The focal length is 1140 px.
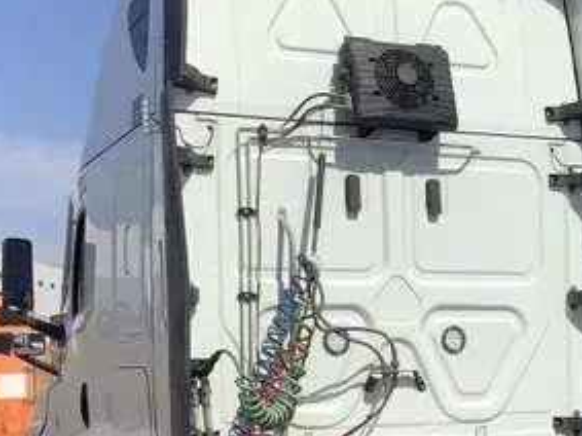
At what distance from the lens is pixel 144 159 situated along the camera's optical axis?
547 cm

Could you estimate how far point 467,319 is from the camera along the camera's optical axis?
5554mm

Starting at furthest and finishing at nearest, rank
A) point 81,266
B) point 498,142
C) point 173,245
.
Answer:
1. point 81,266
2. point 498,142
3. point 173,245

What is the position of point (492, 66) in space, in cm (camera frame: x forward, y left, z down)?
(576, -102, -76)

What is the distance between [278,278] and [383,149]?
818 millimetres

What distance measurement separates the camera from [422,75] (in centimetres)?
541

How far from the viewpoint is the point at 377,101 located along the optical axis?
5.32 m

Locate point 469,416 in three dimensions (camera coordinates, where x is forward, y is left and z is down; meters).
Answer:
(5.51, -0.88, 0.98)

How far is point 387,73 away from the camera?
539 cm

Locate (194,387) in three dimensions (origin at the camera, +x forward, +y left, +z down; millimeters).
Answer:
(5076, 431, 757)

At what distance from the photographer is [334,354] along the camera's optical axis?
5.33 meters

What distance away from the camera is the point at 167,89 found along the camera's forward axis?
194 inches

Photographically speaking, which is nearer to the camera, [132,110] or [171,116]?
[171,116]

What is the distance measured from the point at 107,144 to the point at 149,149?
1074mm

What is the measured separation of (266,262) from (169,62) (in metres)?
1.02

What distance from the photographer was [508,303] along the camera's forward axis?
18.4ft

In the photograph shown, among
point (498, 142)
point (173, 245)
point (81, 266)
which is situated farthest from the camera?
point (81, 266)

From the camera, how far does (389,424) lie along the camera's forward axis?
539 centimetres

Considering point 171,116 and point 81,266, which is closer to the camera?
point 171,116

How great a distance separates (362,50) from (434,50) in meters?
0.37

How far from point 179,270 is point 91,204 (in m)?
2.15

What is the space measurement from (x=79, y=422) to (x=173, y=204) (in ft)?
8.84

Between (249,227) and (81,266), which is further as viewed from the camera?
(81,266)
